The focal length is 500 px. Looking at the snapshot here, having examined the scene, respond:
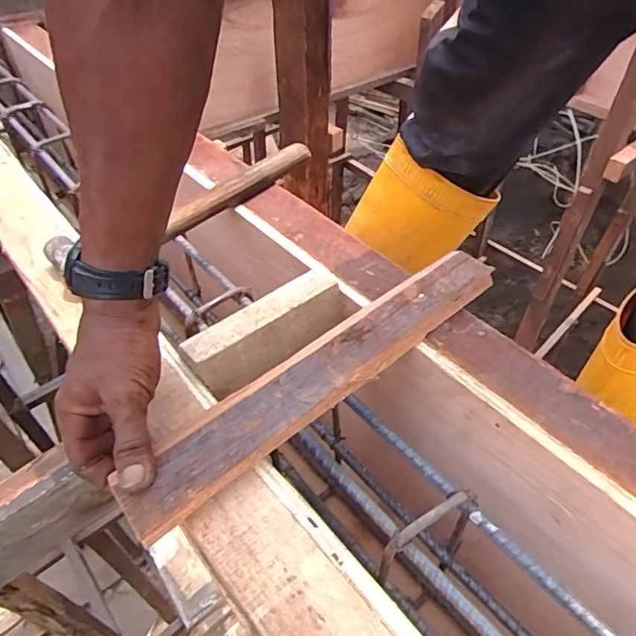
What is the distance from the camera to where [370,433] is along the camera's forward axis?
23.30 inches

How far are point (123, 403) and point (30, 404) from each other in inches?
84.39

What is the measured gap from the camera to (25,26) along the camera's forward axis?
40.17 inches

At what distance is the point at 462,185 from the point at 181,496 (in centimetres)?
48.7

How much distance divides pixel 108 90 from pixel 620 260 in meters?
2.620

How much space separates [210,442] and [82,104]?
0.727 ft

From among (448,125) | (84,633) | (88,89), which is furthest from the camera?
(84,633)

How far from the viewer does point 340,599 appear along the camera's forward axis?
291 mm

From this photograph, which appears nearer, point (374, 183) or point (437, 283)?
point (437, 283)

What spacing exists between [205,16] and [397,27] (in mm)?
1646

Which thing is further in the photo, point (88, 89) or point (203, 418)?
point (203, 418)

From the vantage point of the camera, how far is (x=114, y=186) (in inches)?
11.27

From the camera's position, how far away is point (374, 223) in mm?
685

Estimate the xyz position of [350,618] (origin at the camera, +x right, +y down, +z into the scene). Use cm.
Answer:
(1.9, 17.2, 28.3)

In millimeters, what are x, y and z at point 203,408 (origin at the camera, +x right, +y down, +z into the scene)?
(-88, 70, 382)

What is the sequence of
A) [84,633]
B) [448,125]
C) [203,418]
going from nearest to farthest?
[203,418], [448,125], [84,633]

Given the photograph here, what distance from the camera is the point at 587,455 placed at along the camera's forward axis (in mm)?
345

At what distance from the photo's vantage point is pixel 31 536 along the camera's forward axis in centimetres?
67.4

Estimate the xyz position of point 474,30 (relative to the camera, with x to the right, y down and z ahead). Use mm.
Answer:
(153, -282, 485)

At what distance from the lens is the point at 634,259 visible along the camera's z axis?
2.334 m

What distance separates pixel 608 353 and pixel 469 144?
0.271 metres

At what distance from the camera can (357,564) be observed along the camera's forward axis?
1.005 feet

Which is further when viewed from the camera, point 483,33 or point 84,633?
point 84,633
